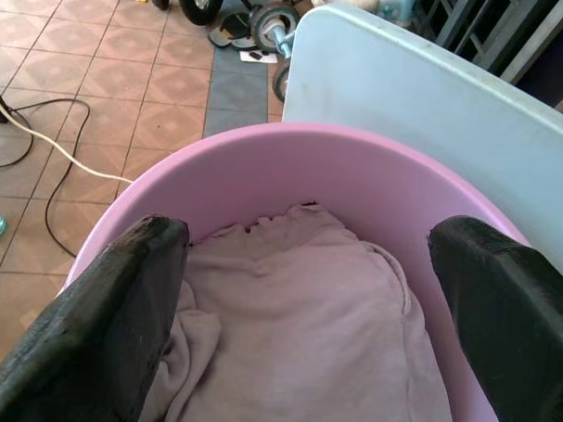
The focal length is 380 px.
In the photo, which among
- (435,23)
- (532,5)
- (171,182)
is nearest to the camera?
(171,182)

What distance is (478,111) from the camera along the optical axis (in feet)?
0.993

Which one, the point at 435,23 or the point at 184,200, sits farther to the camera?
the point at 435,23

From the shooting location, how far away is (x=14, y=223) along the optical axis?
0.883m

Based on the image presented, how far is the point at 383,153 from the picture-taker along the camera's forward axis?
319mm

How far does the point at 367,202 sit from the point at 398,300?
0.094m

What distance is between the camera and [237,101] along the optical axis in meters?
1.166

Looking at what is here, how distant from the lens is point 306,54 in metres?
0.376

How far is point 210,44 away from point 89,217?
29.32 inches

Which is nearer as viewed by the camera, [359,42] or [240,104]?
[359,42]

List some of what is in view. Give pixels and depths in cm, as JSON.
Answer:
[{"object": "crumpled pale mauve garment", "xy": [309, 344], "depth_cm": 28.3}]

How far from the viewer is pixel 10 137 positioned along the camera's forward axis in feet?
3.287

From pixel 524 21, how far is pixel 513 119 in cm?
87.2

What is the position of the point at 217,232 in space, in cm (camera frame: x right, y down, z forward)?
(-6.1, 2.0, 35.5)

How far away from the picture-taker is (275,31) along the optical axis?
1.236 metres

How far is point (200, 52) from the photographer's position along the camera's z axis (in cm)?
127.3

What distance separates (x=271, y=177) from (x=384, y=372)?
182 millimetres

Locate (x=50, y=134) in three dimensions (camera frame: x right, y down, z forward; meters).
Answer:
(-0.633, -0.208, 1.020)
